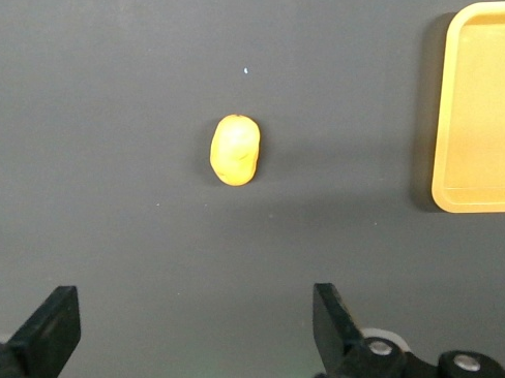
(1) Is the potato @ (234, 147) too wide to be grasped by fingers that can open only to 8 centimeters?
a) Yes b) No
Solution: b)
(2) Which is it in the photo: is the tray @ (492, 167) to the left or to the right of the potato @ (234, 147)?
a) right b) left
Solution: a)
